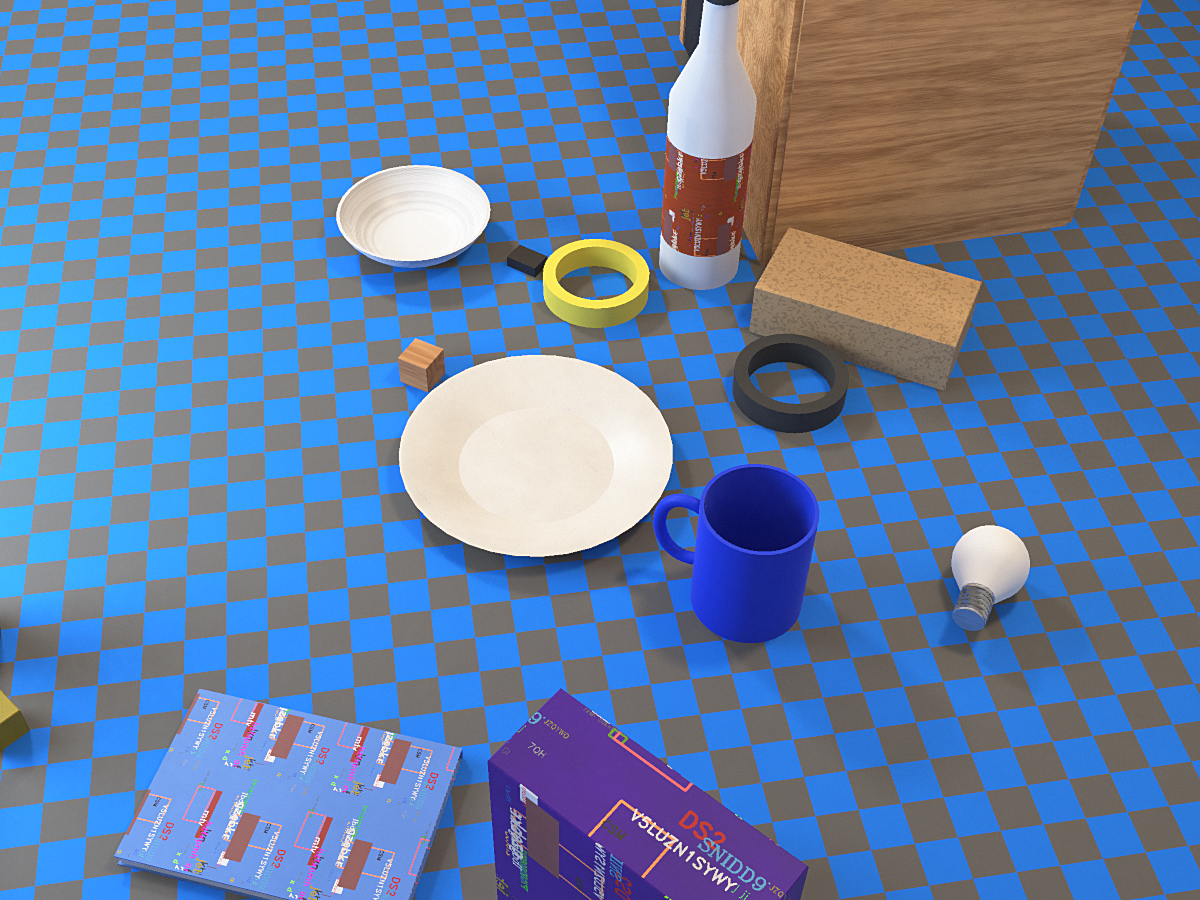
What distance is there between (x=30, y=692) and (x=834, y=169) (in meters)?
0.808

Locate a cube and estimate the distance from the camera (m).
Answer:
(421, 365), 1.265 m

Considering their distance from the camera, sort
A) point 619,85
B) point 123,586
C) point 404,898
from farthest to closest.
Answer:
1. point 619,85
2. point 123,586
3. point 404,898

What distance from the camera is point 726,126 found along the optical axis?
1248mm

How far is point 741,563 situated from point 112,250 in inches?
28.63

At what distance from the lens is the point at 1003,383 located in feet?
4.277

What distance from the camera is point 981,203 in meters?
1.408

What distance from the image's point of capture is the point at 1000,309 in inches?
53.96

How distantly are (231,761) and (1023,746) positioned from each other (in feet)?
1.840

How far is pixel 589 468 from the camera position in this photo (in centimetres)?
122.0

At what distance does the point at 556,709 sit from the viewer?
0.822m

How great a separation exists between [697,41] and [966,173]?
1.198 feet

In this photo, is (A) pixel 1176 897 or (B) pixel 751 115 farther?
(B) pixel 751 115

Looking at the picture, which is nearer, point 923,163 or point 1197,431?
point 1197,431

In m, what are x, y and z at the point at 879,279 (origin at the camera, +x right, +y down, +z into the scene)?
(0.250, -0.153, 1.313)

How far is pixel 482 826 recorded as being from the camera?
39.42 inches

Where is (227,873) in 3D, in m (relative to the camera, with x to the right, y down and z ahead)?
(-0.244, 0.278, 0.962)

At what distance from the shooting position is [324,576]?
114.4 cm

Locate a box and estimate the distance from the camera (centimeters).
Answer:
[866,306], 128.8 centimeters
